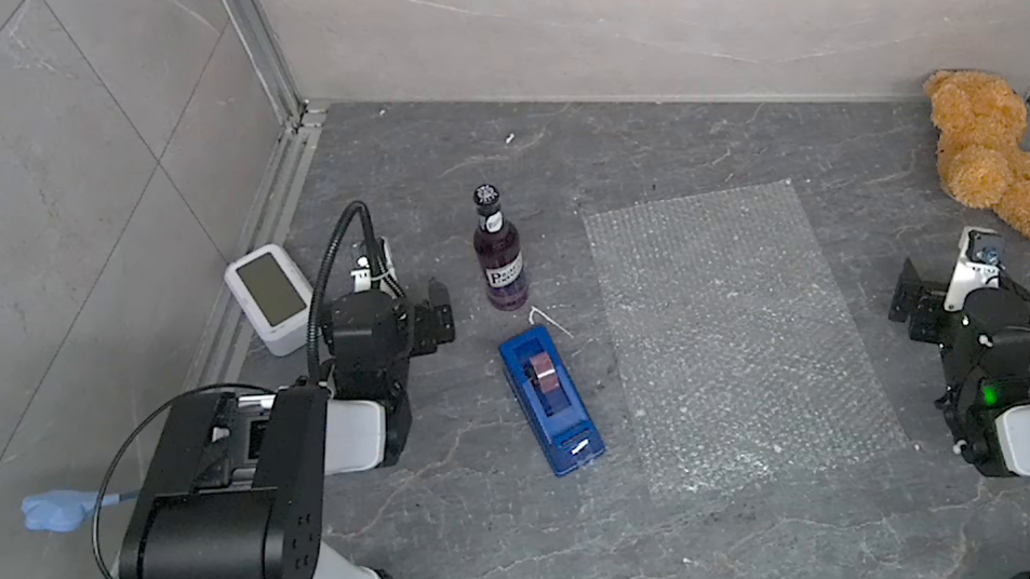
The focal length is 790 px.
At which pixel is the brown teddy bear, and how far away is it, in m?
(987, 169), 0.949 m
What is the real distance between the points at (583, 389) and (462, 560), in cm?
22.2
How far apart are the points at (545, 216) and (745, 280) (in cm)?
29.0
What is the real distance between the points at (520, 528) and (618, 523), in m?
0.105
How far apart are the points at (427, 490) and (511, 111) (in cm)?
58.0
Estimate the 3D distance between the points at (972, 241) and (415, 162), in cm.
76.2
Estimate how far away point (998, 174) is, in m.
0.950
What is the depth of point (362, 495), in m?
0.860
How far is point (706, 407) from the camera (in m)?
0.913
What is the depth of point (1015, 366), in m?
0.721
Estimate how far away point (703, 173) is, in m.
1.147
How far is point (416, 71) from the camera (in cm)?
122.6
